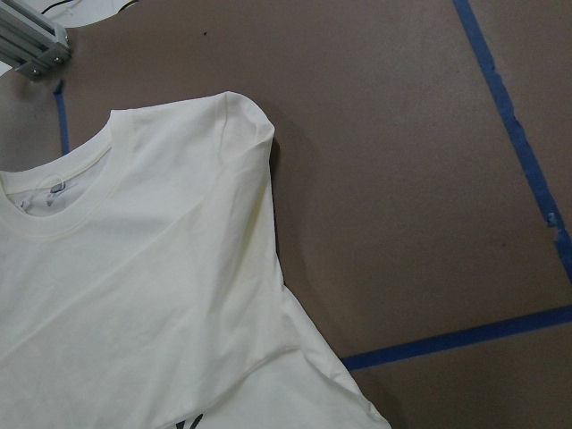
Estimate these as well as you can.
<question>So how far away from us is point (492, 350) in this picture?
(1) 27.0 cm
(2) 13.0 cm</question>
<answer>(1) 27.0 cm</answer>
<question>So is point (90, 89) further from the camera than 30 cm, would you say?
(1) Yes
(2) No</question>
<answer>(1) Yes</answer>
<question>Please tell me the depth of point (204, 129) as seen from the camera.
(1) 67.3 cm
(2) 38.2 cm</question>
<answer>(2) 38.2 cm</answer>
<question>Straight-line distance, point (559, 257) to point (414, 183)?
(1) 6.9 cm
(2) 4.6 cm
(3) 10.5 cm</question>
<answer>(3) 10.5 cm</answer>
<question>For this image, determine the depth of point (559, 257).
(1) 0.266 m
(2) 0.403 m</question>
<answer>(1) 0.266 m</answer>
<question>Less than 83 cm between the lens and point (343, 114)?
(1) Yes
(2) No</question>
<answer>(1) Yes</answer>
